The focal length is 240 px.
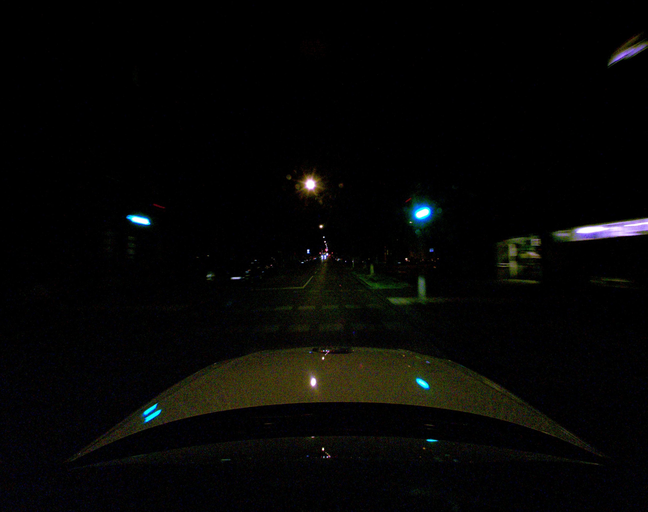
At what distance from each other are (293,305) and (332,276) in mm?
10917

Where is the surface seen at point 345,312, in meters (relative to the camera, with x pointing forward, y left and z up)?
(6.54, -0.46, -1.53)

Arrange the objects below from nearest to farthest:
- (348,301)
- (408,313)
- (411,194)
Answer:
(408,313), (411,194), (348,301)

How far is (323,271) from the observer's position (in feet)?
81.4

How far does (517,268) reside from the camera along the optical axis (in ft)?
47.6

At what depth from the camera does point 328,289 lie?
36.9 feet

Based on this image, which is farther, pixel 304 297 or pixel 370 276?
pixel 370 276

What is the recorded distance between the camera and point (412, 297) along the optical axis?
832 centimetres

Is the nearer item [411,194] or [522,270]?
[411,194]

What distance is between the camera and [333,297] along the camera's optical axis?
8891 millimetres

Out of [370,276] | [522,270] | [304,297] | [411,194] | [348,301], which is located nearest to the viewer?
[411,194]

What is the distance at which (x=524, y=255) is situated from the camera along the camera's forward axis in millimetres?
14699

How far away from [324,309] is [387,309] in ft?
5.89

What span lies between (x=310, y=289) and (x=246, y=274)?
513cm

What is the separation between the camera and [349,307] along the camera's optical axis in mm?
7051

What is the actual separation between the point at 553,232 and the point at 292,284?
12.6 meters

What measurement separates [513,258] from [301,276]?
1420 centimetres

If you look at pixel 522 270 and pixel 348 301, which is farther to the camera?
pixel 522 270

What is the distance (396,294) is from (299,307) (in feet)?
12.7

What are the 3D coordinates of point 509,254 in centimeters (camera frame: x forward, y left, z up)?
(1375, -1024, -1)

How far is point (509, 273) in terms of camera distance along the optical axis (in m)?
13.7

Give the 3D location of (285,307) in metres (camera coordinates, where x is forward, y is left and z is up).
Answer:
(7.37, 1.32, -1.58)

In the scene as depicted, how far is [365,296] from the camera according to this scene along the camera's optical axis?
9.14 metres
